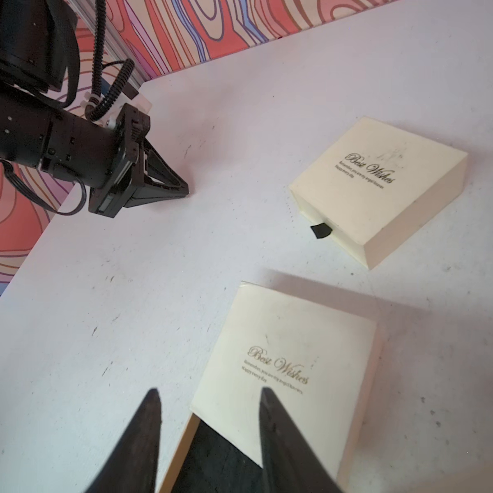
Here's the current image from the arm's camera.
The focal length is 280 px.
To aim the TCP right at the box at column 386, row 177, is that up or down in the image?
Up
Which side would I find the box at column 386, row 177 on relative to my fingers, left or right?
Right
Would a 0.3 metres advance of the TCP along its approach vector fall short of the box at column 386, row 177? Return a boolean.
False
